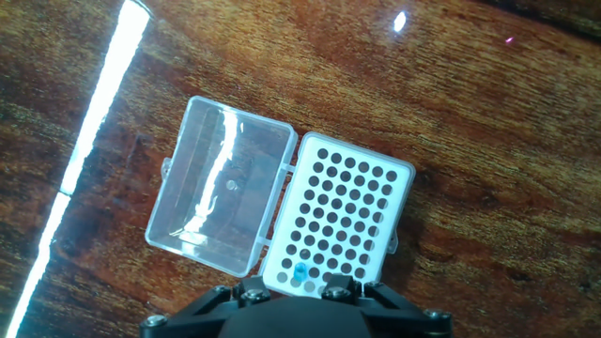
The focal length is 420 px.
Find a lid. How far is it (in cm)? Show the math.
Pixel: (223, 177)
Edge pixels: (199, 261), (246, 112)
Span in the image = sqrt((246 - 199)^2 + (261 - 112)^2) = 156 px
Physical span ≈ 12.8 cm
Distance from the camera = focal length * physical span / span in the image = 420 * 12.8 / 156 = 34.5 cm
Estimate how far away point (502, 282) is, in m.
0.363
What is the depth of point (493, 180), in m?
0.362
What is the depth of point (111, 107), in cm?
36.7
